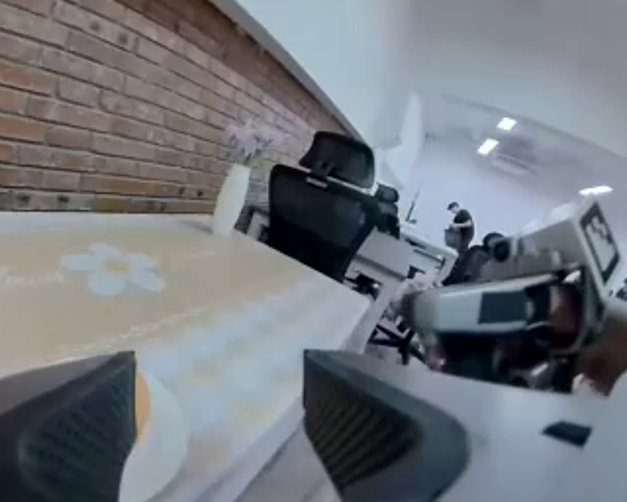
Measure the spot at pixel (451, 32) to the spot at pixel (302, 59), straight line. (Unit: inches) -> 94.3 in
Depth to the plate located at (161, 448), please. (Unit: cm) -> 20.9 cm
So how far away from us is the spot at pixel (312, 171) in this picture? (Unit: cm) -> 120.8 cm
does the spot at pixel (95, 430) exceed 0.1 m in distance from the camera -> no
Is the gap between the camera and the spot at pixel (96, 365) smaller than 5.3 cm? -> no
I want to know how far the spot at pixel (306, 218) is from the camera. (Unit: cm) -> 130.9 cm
